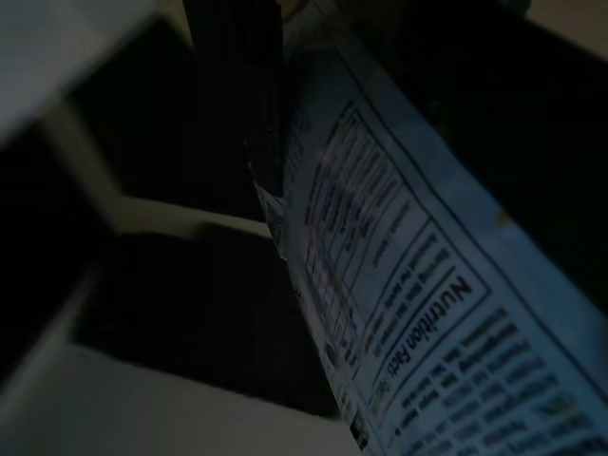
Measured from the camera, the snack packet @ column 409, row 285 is 7 centimetres away.
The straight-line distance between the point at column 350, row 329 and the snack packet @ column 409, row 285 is 2 centimetres.
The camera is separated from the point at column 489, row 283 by 6 centimetres.
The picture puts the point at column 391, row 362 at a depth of 8 centimetres.
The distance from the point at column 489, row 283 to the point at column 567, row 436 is 2 centimetres.
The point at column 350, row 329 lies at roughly 8 centimetres from the camera.
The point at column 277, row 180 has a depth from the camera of 9 centimetres.
